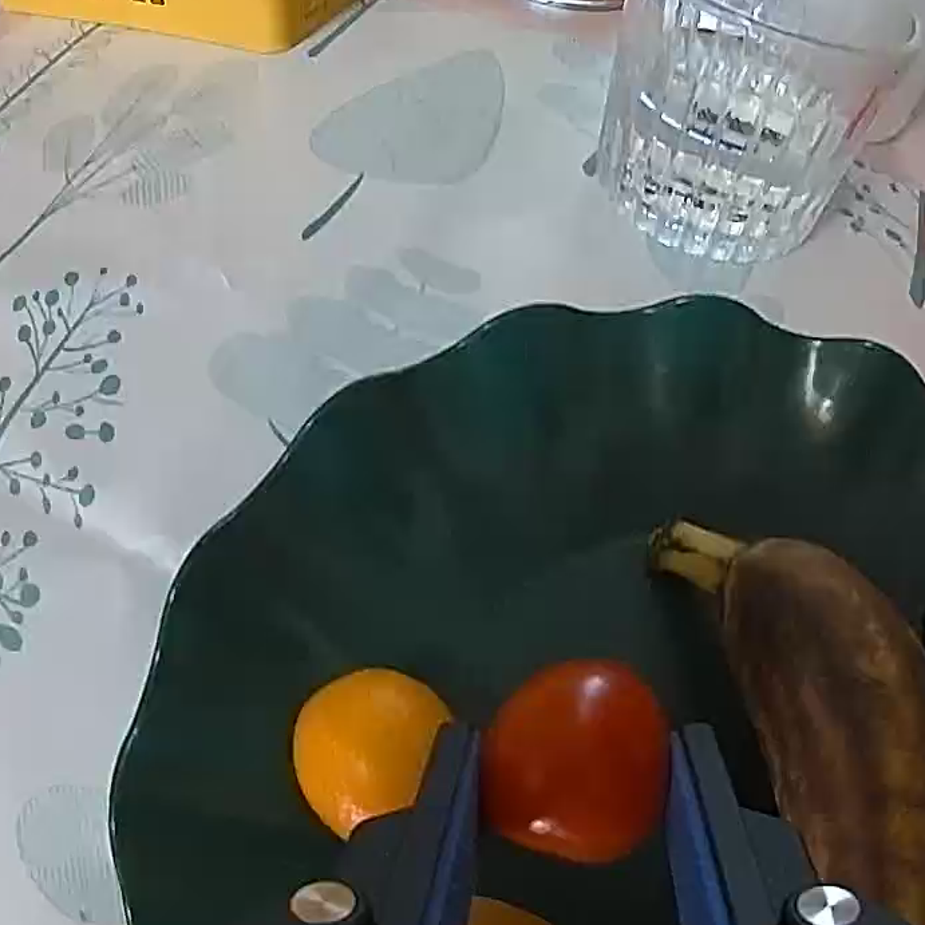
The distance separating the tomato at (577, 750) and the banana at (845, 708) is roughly 49mm.
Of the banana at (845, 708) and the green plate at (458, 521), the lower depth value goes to the banana.
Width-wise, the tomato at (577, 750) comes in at 26mm.
